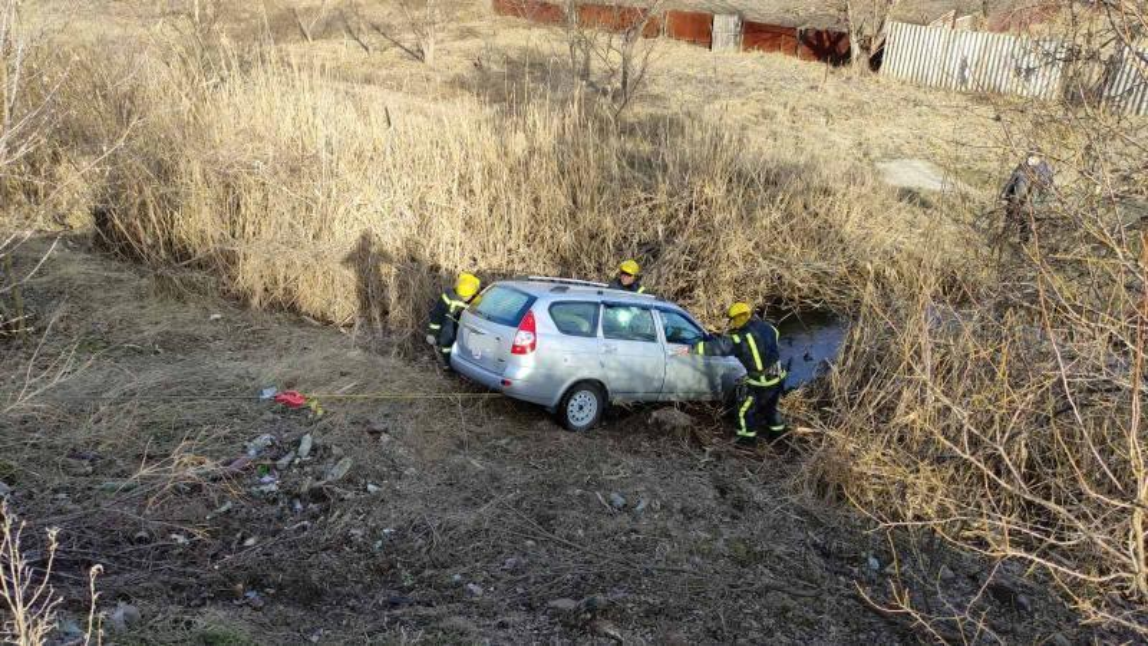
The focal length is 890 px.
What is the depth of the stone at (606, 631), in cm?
533.2
